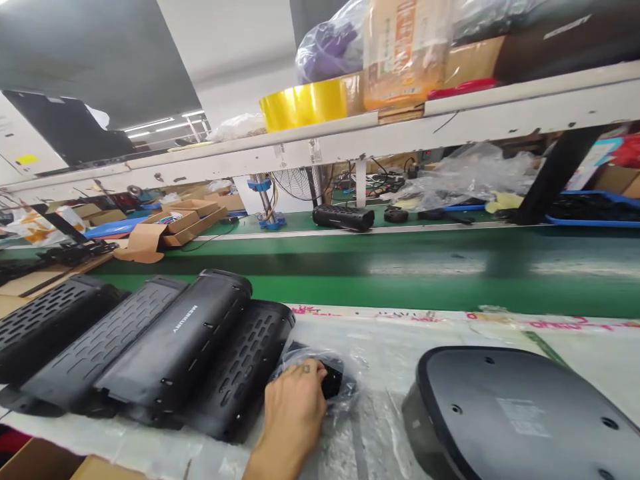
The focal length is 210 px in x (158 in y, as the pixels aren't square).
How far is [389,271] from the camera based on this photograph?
626 millimetres

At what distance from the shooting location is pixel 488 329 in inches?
16.90

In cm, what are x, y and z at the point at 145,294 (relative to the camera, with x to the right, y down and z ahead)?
(-30.5, 12.7, 32.4)

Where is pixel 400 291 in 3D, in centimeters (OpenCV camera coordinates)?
(40.7, 35.7, 117.2)

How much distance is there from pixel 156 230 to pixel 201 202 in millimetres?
421

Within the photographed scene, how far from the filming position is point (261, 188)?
0.790 m

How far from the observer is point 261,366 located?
1.011 ft

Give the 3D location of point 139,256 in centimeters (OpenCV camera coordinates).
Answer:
(-79.7, 9.5, 81.1)

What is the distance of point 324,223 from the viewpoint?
0.869 m

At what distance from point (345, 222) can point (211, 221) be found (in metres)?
0.697

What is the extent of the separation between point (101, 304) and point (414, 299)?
123.0 cm

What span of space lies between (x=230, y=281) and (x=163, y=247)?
2.484ft

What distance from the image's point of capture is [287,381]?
261 mm

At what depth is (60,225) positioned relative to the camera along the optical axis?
94.0 centimetres

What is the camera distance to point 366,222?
2.666 feet

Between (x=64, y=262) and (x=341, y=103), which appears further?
(x=64, y=262)

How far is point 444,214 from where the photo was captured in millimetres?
888

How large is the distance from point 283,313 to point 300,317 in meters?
0.090

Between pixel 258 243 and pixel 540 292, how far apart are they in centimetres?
143.6

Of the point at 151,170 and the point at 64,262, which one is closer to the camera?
the point at 151,170
